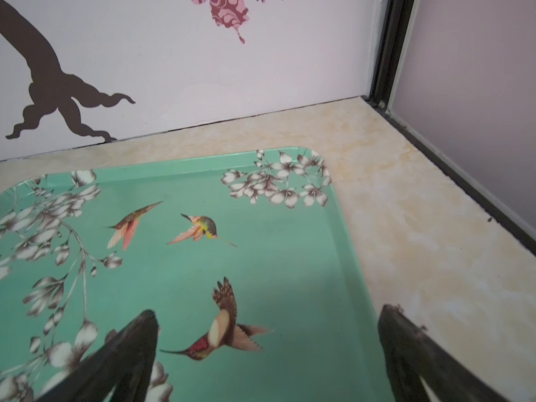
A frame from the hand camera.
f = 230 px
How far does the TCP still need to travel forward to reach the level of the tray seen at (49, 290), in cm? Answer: 9.3 cm.
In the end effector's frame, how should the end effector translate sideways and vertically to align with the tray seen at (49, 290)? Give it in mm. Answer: Left: 215 mm; down: 91 mm.
